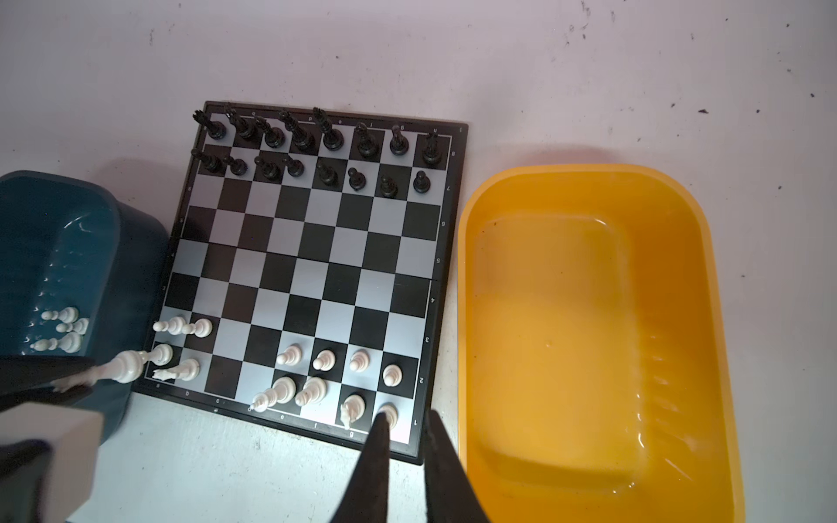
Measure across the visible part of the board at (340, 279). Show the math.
Actual size: about 27.5 cm
Edge pixels: (168, 256), (444, 294)
Size in pixels = sqrt((444 - 168)^2 + (294 - 256)^2) = 279 px
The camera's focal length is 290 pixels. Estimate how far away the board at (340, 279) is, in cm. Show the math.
Distance from the camera = focal length * actual size / size in pixels = 290 * 27.5 / 279 = 28.6 cm
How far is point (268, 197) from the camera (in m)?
0.291
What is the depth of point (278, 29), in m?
0.340
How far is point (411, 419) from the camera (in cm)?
24.4
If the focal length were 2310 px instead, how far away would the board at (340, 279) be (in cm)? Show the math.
Distance from the camera = focal length * actual size / size in pixels = 2310 * 27.5 / 279 = 227.7 cm
